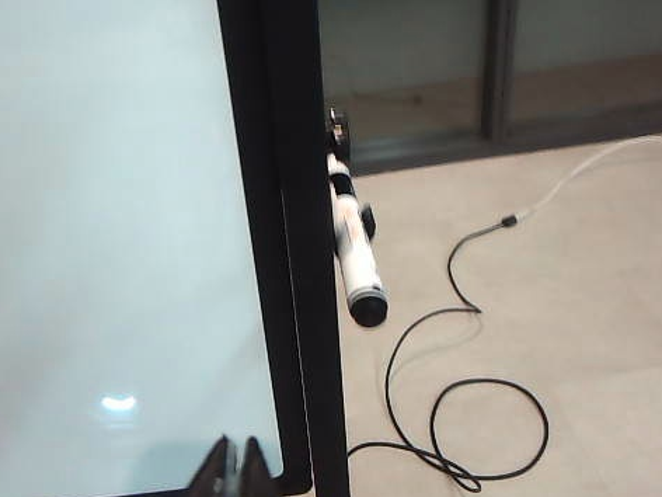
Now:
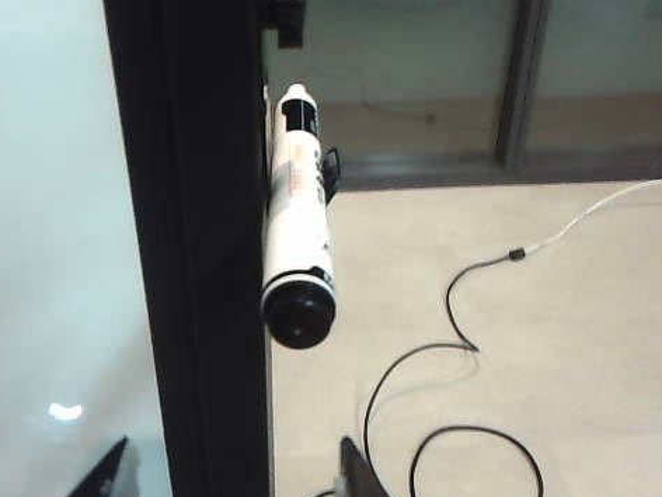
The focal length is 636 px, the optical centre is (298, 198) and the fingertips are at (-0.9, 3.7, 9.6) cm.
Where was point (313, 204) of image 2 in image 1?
[365, 246]
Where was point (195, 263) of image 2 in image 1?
[295, 286]
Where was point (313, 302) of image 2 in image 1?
[377, 303]
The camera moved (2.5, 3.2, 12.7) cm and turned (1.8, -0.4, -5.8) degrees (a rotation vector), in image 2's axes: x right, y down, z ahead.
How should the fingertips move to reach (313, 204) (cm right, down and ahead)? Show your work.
In image 1: (365, 246)
Lens distortion: small
Without the rotation = (365, 246) rotated by (-1.8, 0.4, 5.8) degrees = (363, 273)
Disparity in y = 273 - 204 = 69 px
Pixels from centre = 273 - 198 = 75 px
Depth = (focal length * move down - pixels from centre * move ahead) / disparity = (636 * 3.2 - 75 * 12.7) / 69 = (2035.2 - 952.5) / 69 = 1082.7 / 69 = 15.7 cm
Right of the camera = (x - centre x) * depth / focal length = (313 - 298) * 15.7 / 636 = 0.4 cm
Down from the camera = (y - centre y) * depth / focal length = (204 - 198) * 15.7 / 636 = 0.1 cm
Offset = (right, down, depth) - fingertips = (0.4, 0.1, 15.7) - (-0.9, 3.7, 9.6) = (1.3, -3.6, 6.1) cm
If I closed now, would that point be between the fingertips? no
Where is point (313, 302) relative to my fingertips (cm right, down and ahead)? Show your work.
In image 1: (377, 303)
Lens distortion: small
Without the rotation = (377, 303) rotated by (-1.8, 0.4, 5.8) degrees = (370, 331)
Disparity in x = 370 - 313 = 57 px
Pixels from centre = 370 - 298 = 72 px
Depth = (focal length * move right - pixels from centre * move ahead) / disparity = (636 * 2.5 - 72 * 12.7) / 57 = (1590 - 914.4) / 57 = 675.6 / 57 = 11.9 cm
Right of the camera = (x - centre x) * depth / focal length = (313 - 298) * 11.9 / 636 = 0.3 cm
Down from the camera = (y - centre y) * depth / focal length = (302 - 198) * 11.9 / 636 = 1.9 cm
Offset = (right, down, depth) - fingertips = (0.3, 1.9, 11.9) - (-0.9, 3.7, 9.6) = (1.2, -1.8, 2.3) cm
If I closed now, would that point be between the fingertips? no
